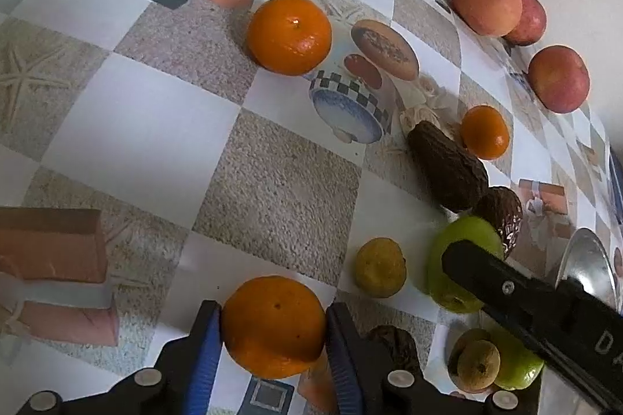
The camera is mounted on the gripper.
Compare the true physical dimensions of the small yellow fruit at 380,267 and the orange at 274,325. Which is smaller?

the small yellow fruit

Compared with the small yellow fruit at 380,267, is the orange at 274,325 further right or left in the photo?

left

